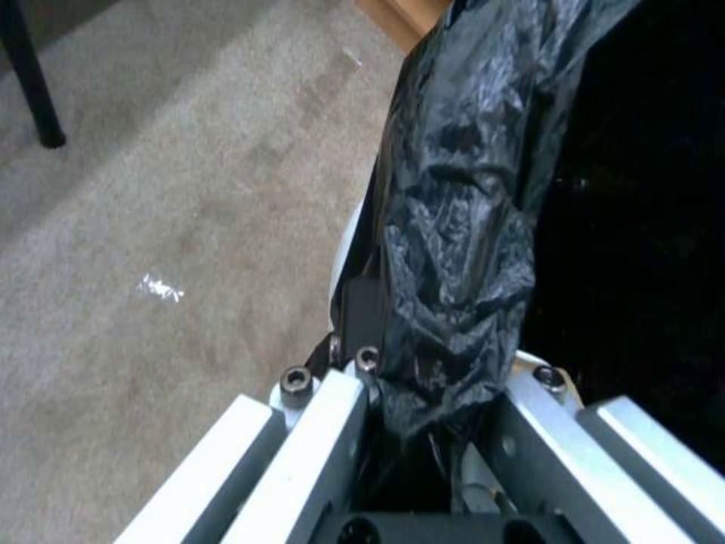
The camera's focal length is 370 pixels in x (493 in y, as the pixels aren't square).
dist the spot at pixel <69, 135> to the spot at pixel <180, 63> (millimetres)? 195 mm
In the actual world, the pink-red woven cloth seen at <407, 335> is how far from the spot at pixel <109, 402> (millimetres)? no pink-red woven cloth visible
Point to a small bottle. no small bottle visible
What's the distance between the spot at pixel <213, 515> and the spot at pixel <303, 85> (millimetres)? 724 mm
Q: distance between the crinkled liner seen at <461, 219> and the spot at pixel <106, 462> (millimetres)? 487 mm
